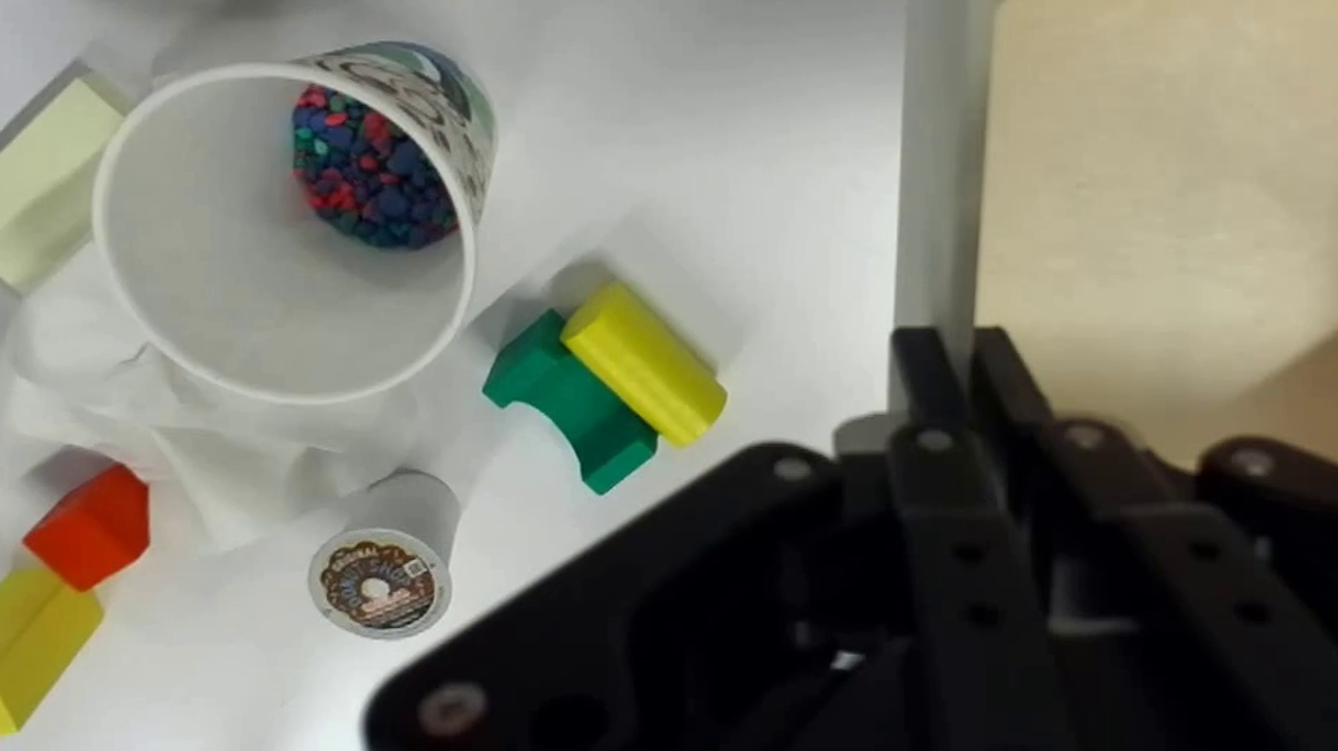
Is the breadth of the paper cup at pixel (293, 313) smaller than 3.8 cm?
No.

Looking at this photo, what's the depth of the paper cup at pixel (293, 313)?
29.0 cm.

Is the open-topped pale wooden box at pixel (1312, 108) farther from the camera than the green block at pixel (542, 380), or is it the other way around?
The green block.

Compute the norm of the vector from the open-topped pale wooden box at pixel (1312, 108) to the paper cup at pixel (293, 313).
26.1 cm.

